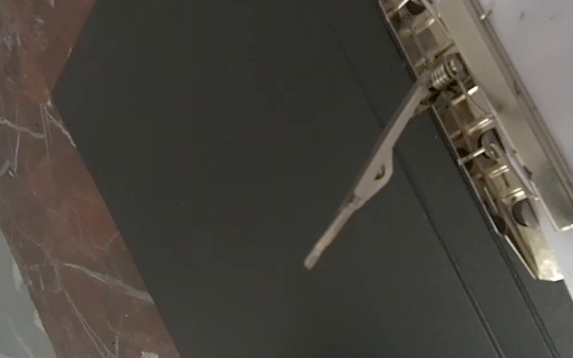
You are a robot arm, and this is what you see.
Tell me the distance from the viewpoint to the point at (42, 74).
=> The depth is 35.3cm.
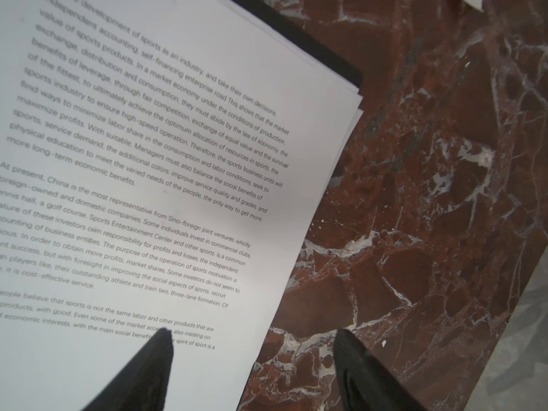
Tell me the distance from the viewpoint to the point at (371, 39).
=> The depth is 17.3cm.
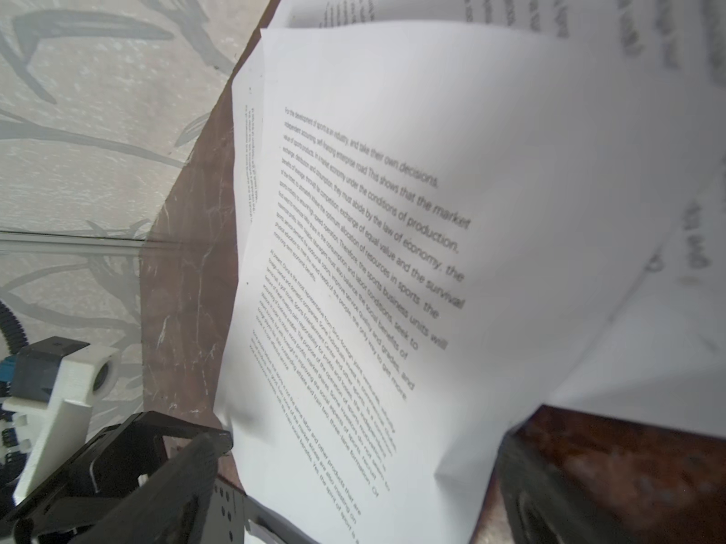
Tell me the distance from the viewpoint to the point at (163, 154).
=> The depth is 42.1cm.
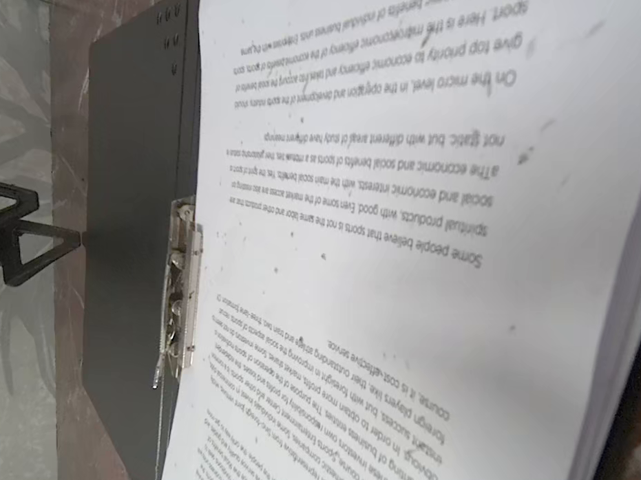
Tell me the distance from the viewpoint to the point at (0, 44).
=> The depth is 72.1cm.
